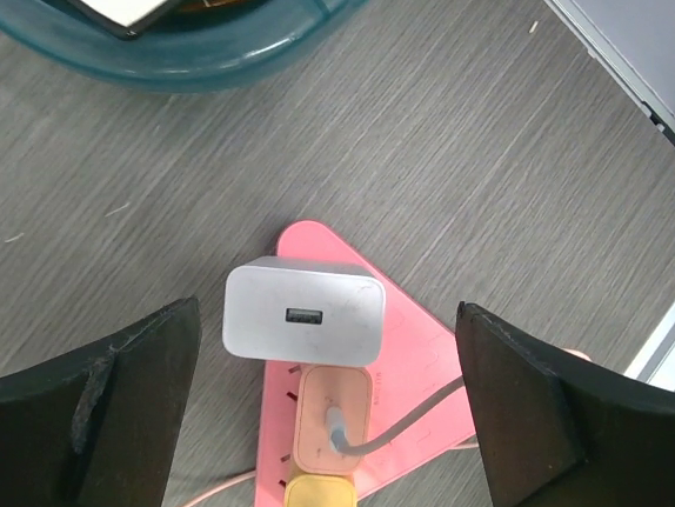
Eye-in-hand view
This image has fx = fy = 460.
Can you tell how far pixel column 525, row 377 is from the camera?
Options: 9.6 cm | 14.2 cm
9.6 cm
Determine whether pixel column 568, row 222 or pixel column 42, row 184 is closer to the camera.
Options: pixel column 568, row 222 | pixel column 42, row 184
pixel column 42, row 184
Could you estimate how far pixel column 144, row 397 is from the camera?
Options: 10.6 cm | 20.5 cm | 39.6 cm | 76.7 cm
10.6 cm
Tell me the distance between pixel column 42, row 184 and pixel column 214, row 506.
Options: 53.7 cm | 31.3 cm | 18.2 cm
18.2 cm
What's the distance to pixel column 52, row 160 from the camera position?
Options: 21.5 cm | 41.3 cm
21.5 cm
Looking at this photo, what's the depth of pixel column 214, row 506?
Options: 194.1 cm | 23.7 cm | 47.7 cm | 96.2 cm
23.7 cm
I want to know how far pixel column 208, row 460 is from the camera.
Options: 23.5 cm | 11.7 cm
23.5 cm
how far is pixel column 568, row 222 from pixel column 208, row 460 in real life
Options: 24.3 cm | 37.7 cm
24.3 cm
